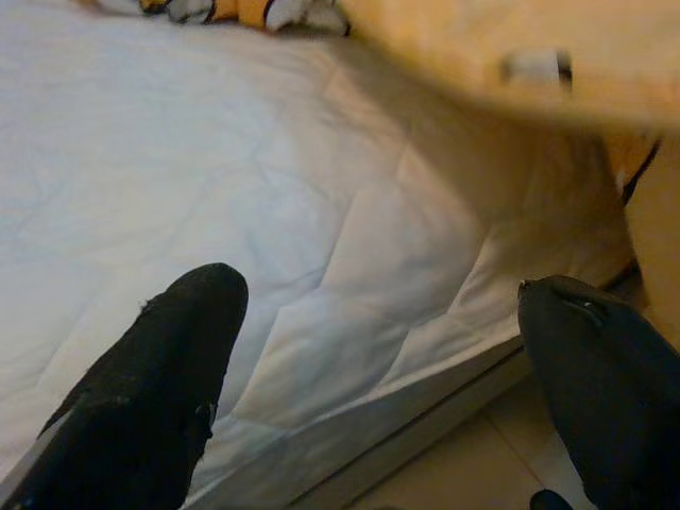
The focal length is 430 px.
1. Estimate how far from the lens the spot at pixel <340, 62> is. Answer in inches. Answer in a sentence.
From where the picture was taken, the spot at pixel <340, 62> is about 17.9 in away.
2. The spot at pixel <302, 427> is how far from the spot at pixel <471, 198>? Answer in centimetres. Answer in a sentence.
Measured point to point, the spot at pixel <471, 198> and the spot at pixel <302, 427> are 23.4 cm apart.
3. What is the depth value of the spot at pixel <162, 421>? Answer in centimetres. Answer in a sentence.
The z-distance from the camera to the spot at pixel <162, 421> is 6.3 cm.
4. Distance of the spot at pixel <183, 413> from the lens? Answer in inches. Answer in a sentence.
The spot at pixel <183, 413> is at a depth of 2.7 in.
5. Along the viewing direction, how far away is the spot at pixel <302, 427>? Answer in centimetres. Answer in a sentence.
The spot at pixel <302, 427> has a depth from the camera of 34.4 cm.
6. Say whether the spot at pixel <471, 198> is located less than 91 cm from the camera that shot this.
yes
